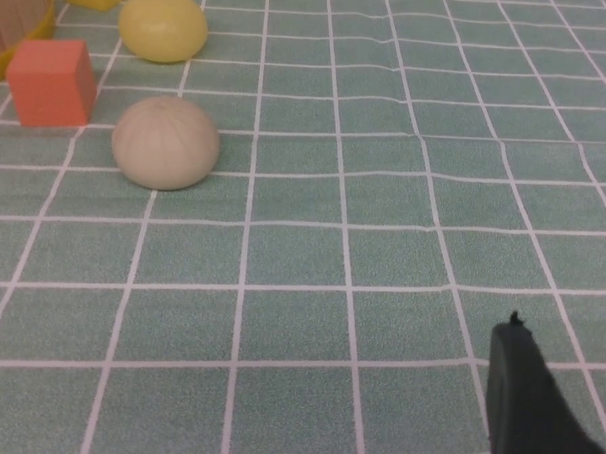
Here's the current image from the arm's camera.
Do you think the orange cube located at column 49, row 72 is too wide for the gripper fingers if they open to 2.5 inches?
a) No
b) Yes
a
Picture the camera frozen in place: which way must the orange cube located at column 49, row 72 move to reach the horizontal centre of the image?
a) right
b) left
a
